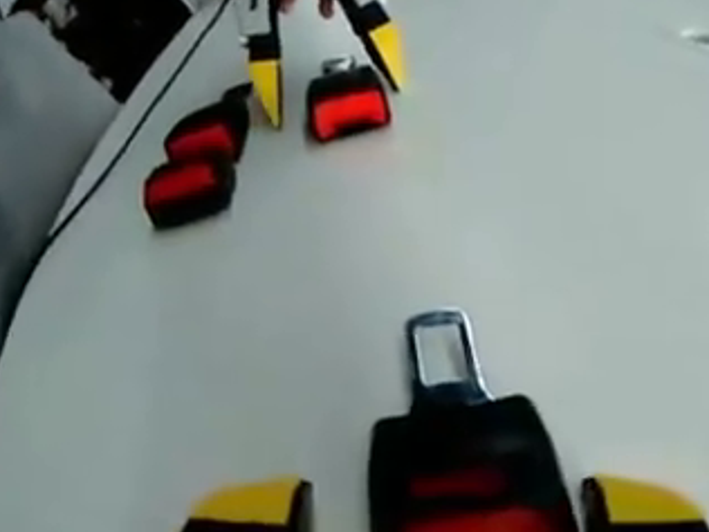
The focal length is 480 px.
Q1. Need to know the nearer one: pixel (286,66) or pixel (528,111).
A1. The nearer one is pixel (528,111).

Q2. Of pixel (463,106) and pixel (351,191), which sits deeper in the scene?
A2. Pixel (463,106) lies farther out.

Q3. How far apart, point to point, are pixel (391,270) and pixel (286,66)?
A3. It comes to 32.4 cm.

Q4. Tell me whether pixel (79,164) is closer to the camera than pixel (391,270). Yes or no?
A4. no

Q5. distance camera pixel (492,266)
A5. Around 18.6 cm.

